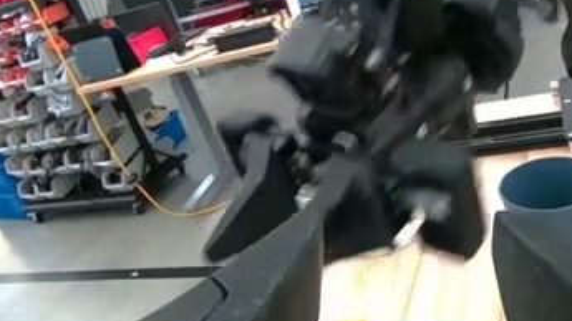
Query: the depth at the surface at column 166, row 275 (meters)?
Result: about 2.433 m
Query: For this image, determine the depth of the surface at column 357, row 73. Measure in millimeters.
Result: about 273 mm
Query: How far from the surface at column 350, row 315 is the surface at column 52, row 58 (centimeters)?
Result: about 252.8 cm
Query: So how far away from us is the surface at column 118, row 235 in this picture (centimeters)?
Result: about 293.4 cm
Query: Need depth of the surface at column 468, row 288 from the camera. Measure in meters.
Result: about 0.530 m
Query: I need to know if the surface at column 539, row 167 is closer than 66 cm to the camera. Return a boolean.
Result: true
